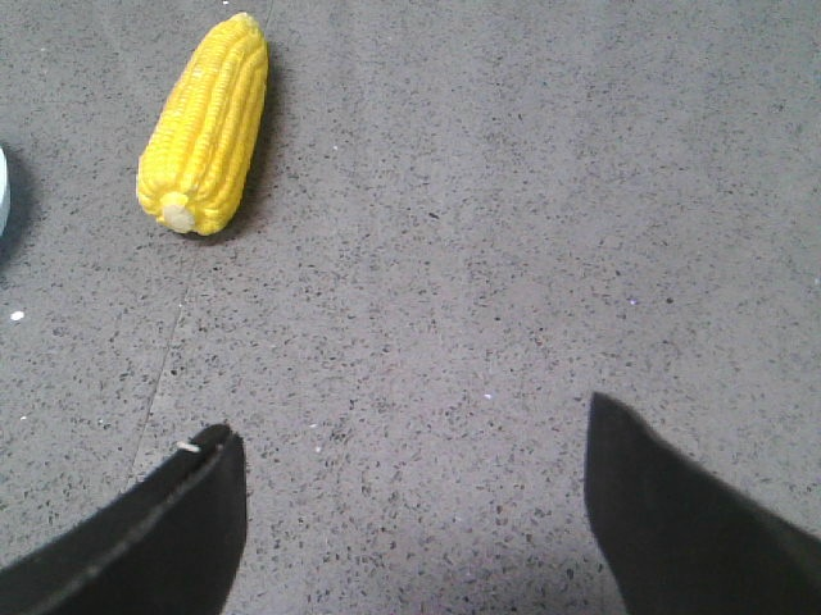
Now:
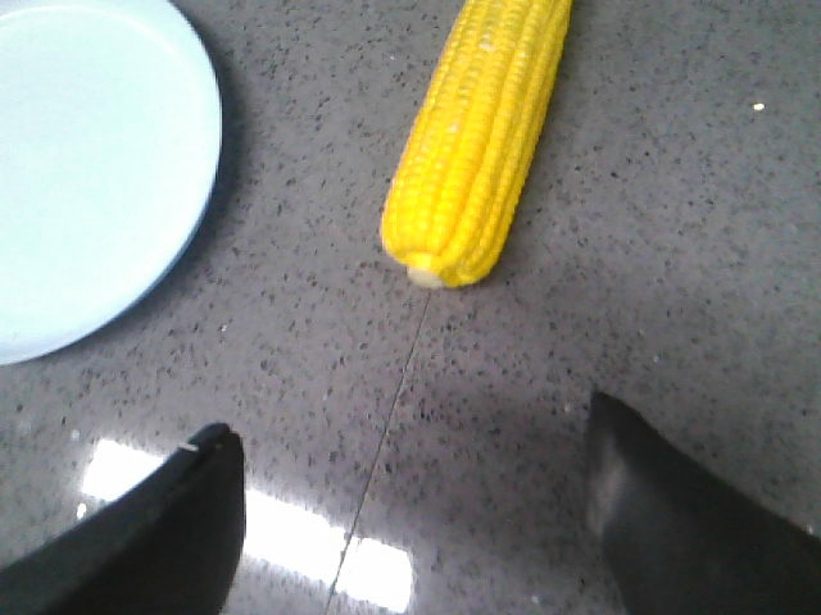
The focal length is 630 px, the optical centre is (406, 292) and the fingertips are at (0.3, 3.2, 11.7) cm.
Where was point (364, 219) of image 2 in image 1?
[137, 220]
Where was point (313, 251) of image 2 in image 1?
[95, 249]
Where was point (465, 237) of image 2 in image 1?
[208, 183]
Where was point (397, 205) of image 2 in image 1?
[149, 166]
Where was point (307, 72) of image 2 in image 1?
[84, 148]
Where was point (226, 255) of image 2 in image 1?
[19, 268]
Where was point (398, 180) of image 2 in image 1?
[148, 152]
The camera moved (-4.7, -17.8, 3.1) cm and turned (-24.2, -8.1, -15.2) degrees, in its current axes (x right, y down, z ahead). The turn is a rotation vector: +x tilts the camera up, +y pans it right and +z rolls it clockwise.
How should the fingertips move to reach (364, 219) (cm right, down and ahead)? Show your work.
Same point in image 1: (137, 220)
Lens distortion: small
Without the rotation = (137, 220) rotated by (24.2, 8.1, 15.2) degrees = (270, -138)
Shift in y = -138 - 219 = -357 px
Pixels from centre = -138 - 292 = -430 px
Depth = (focal length * move down - pixels from centre * move ahead) / shift = (630 * (-17.8) - (-430) * 3.1) / (-357) = (-11214 - (-1333)) / (-357) = -9881 / (-357) = 27.7 cm
Right of the camera = (x - centre x) * depth / focal length = (364 - 406) * 27.7 / 630 = -1.8 cm
Down from the camera = (y - centre y) * depth / focal length = (219 - 292) * 27.7 / 630 = -3.2 cm
From the fingertips = (right, down, depth) - fingertips = (-1.8, -3.2, 27.7) - (0.3, 3.2, 11.7) = (-2.1, -6.4, 16.0) cm
If I closed now, would that point be between the fingertips? no
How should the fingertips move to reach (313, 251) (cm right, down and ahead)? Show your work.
Same point in image 1: (95, 249)
Lens distortion: small
Without the rotation = (95, 249) rotated by (24.2, 8.1, 15.2) degrees = (222, -111)
Shift in y = -111 - 251 = -362 px
Pixels from centre = -111 - 292 = -403 px
Depth = (focal length * move down - pixels from centre * move ahead) / shift = (630 * (-17.8) - (-403) * 3.1) / (-362) = (-11214 - (-1249.3)) / (-362) = -9964.7 / (-362) = 27.5 cm
Right of the camera = (x - centre x) * depth / focal length = (313 - 406) * 27.5 / 630 = -4.1 cm
Down from the camera = (y - centre y) * depth / focal length = (251 - 292) * 27.5 / 630 = -1.8 cm
From the fingertips = (right, down, depth) - fingertips = (-4.1, -1.8, 27.5) - (0.3, 3.2, 11.7) = (-4.4, -5.0, 15.8) cm
If I closed now, would that point be between the fingertips? no
